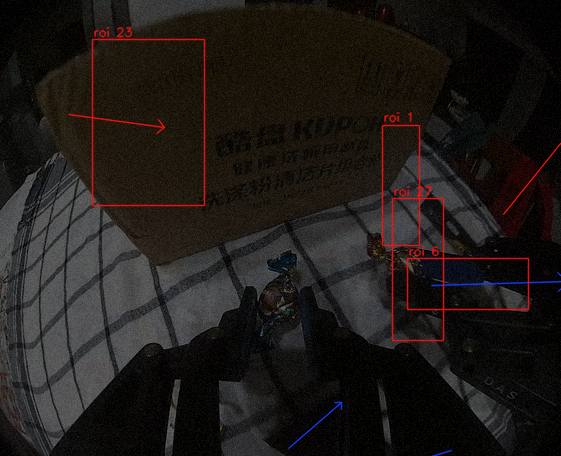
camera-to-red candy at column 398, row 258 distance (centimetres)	12
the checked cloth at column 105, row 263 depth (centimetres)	15
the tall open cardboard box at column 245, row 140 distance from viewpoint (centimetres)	9
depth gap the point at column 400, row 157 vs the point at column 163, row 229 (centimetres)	4
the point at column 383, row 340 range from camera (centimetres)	13
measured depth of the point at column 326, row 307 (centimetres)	14
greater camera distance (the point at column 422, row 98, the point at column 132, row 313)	point at column 132, row 313
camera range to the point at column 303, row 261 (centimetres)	16
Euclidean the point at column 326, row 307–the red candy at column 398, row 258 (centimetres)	6
